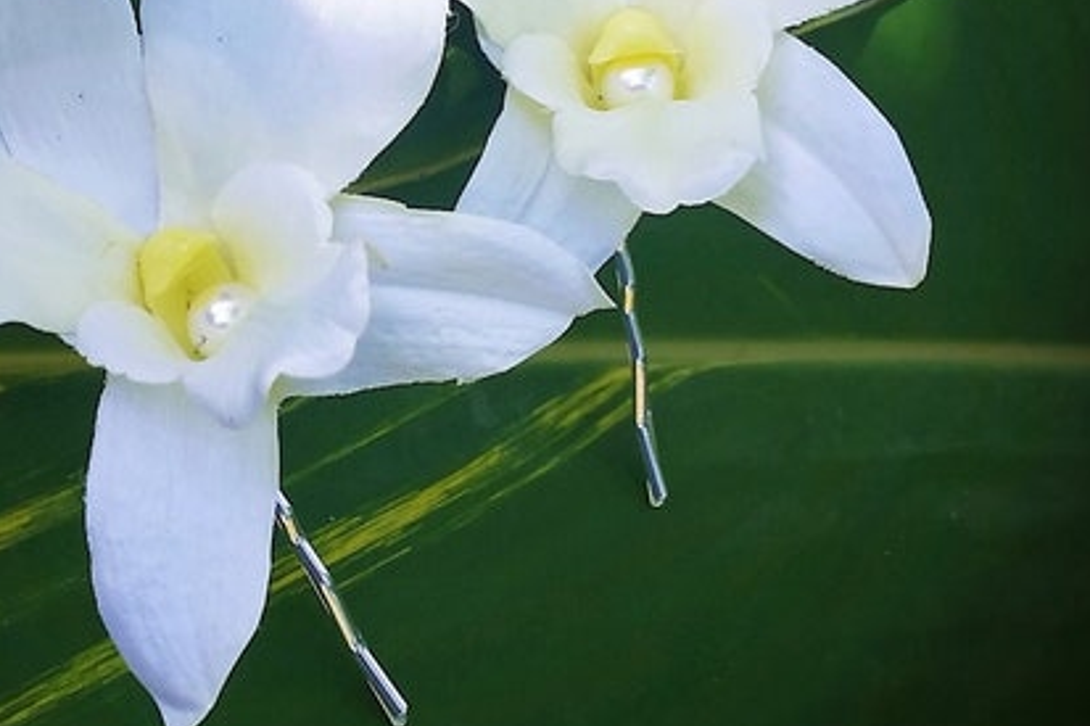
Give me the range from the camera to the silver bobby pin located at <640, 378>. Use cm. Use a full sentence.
The silver bobby pin located at <640, 378> lies at roughly 23 cm from the camera.
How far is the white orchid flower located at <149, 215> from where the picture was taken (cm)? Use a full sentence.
The white orchid flower located at <149, 215> lies at roughly 20 cm from the camera.
